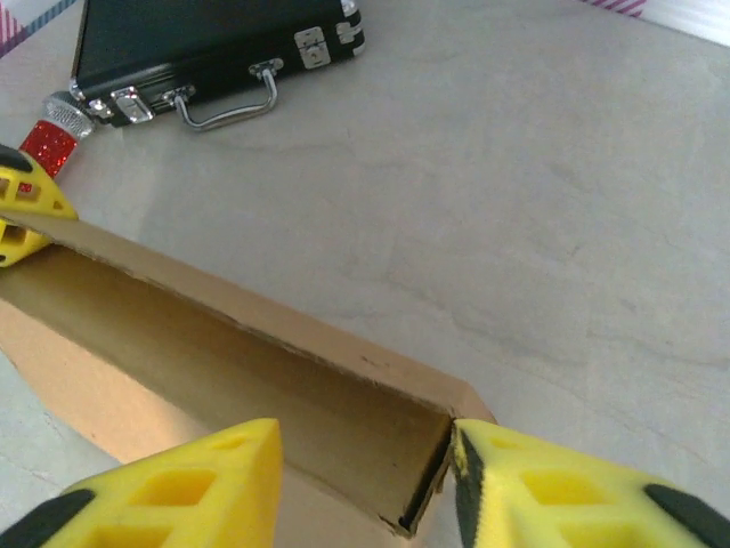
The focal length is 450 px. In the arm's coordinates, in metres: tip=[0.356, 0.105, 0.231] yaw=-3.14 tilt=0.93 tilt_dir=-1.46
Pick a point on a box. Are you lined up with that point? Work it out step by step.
Box: at (228, 354)
Spot straight below the gripper: (393, 463)
Offset right in the image: about -0.065 m
Offset up in the image: about 0.041 m
Image right, in the arm's axes = (cos(yaw), sin(yaw)) = (cos(-3.14), sin(-3.14)) = (-1.000, -0.002)
Image up, in the arm's axes = (-sin(yaw), cos(yaw)) = (0.002, -1.000)
Move = offset right * image right + offset up * image up = -0.065 * (-1.000, -0.002) + 0.041 * (0.002, -1.000) = (0.065, -0.041) m
New position = tip + move = (0.356, 0.105) + (0.065, -0.041) = (0.421, 0.064) m
Length of the move = sqrt(0.065^2 + (-0.041)^2) = 0.077 m
Lined up (within 0.02 m)? 0.077 >= 0.02, so no
